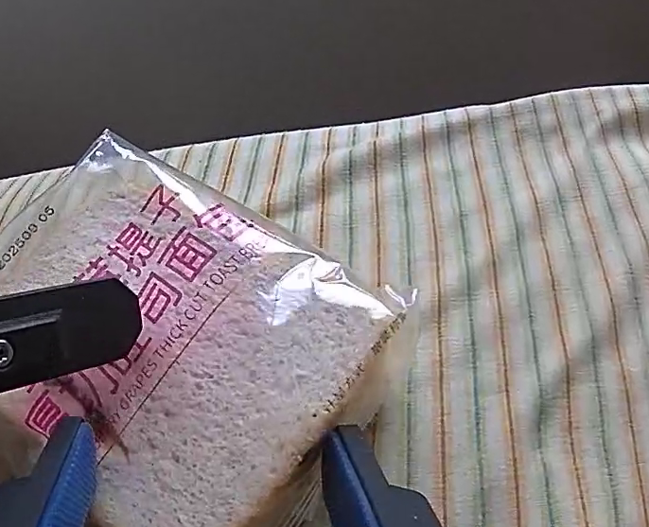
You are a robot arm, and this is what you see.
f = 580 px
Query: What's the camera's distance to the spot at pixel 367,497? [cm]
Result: 9.4 cm
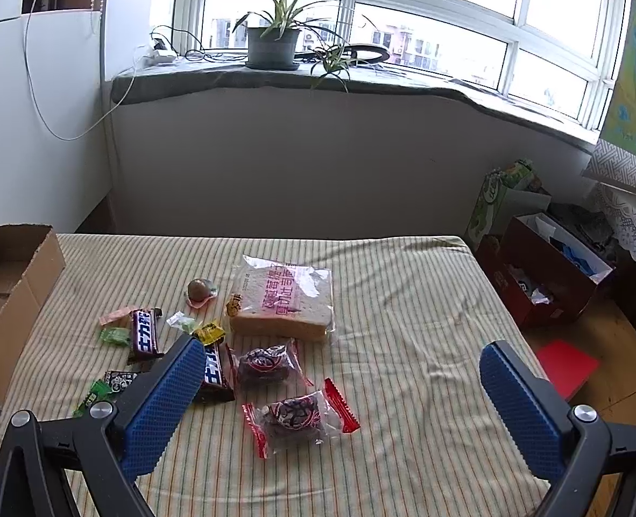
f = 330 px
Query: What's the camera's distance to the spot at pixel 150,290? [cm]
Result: 37.0 cm
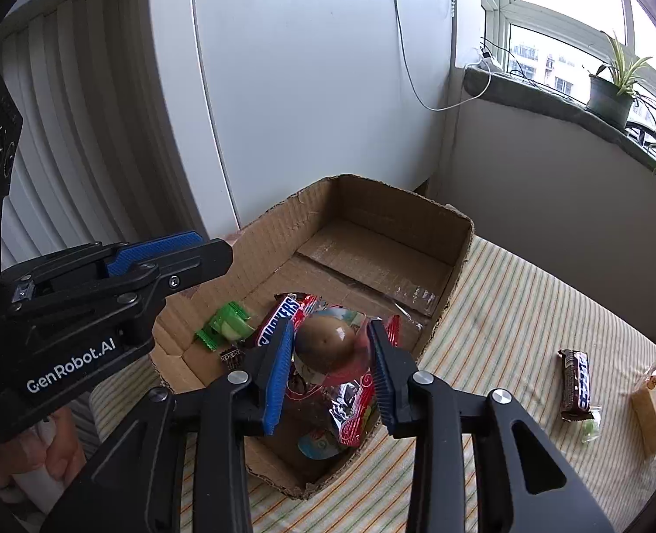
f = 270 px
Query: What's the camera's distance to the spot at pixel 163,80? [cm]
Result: 13.6 cm
